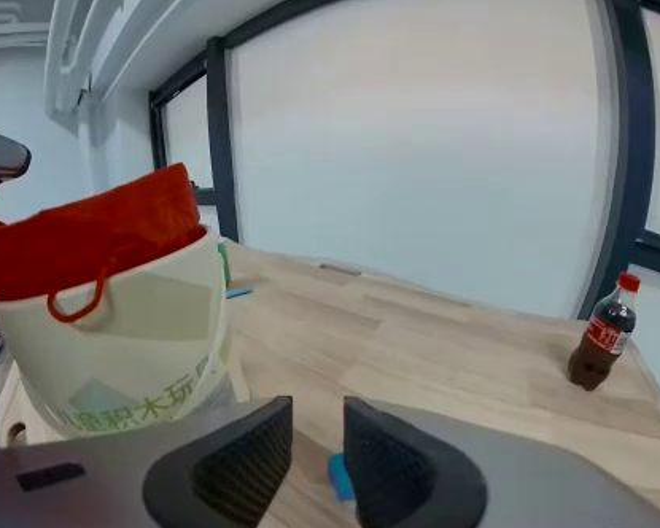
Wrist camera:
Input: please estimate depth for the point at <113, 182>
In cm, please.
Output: 167.5
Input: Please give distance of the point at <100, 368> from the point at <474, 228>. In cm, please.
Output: 89.3
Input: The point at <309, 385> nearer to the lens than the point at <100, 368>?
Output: no
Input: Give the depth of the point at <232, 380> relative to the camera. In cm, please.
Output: 17.9
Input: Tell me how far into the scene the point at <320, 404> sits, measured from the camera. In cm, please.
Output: 23.6
